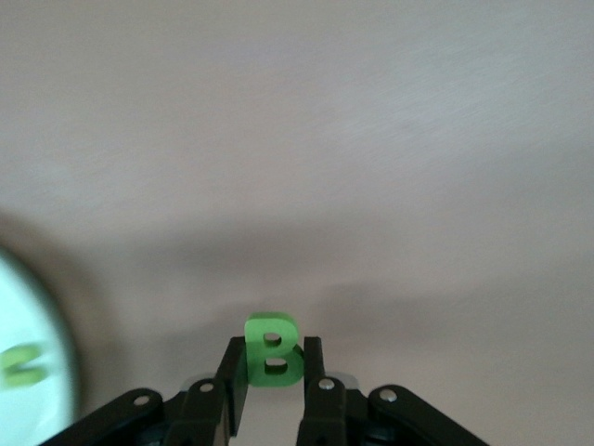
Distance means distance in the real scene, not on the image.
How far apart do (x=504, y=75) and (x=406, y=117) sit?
0.176 ft

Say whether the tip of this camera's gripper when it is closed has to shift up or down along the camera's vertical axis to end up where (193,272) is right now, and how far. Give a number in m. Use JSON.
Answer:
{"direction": "up", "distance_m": 0.032}

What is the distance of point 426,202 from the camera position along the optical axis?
0.195m

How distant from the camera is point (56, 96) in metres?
0.201

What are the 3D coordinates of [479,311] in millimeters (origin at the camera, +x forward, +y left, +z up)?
(201, -101, -49)

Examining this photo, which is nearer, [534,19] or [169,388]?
[534,19]

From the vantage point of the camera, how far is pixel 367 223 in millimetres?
199

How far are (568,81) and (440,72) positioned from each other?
0.065 metres

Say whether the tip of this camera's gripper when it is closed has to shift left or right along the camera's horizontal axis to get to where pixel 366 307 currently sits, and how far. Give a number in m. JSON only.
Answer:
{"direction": "right", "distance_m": 0.049}

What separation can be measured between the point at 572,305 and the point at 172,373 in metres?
0.234

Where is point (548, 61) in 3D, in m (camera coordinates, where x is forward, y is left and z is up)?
(0.183, -0.128, 0.084)

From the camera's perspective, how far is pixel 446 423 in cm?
9.6

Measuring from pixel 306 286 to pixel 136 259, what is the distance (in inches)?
3.95

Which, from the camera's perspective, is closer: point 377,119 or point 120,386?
point 377,119

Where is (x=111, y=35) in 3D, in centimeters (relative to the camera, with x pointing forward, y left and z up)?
(19.5, 10.3, 10.3)

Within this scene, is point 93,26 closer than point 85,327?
Yes

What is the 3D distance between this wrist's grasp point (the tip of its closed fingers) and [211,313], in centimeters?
6.2

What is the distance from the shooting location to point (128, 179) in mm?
204

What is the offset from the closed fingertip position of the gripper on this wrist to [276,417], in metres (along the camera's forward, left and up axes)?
(0.052, 0.003, -0.057)

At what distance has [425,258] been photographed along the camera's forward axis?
199mm

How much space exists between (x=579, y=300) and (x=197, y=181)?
0.222m

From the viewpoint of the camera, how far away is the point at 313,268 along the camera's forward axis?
0.668 ft

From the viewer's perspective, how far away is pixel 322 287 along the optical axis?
0.204m

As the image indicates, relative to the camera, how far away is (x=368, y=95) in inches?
7.49

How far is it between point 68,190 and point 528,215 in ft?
0.850
